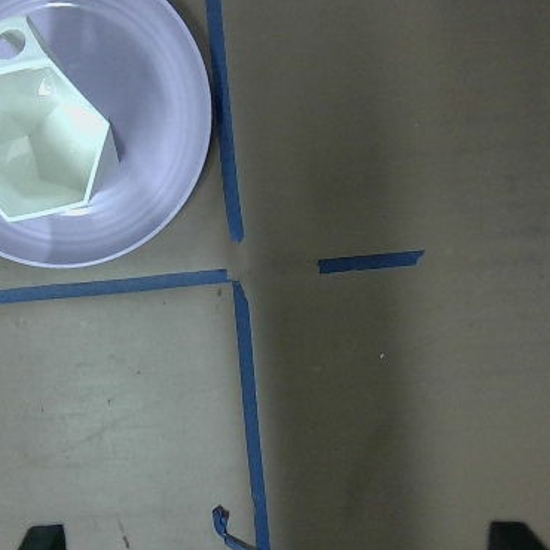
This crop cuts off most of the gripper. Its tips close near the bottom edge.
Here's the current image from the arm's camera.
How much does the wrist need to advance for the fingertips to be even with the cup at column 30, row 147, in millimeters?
316
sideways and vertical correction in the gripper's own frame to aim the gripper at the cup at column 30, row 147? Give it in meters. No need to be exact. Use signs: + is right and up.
-0.15, 0.11
